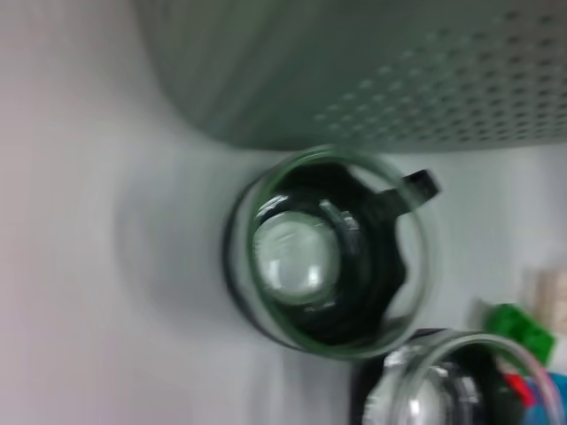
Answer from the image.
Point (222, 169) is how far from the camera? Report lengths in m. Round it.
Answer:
The z-distance from the camera to point (222, 169) is 0.23 meters.
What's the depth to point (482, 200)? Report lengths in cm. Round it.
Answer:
The z-distance from the camera to point (482, 200) is 28 centimeters.
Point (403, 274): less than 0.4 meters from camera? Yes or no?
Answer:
Yes.
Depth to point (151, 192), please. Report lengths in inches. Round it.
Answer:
The distance from the camera to point (151, 192) is 9 inches.
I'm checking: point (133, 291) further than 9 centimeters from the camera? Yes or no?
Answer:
Yes.
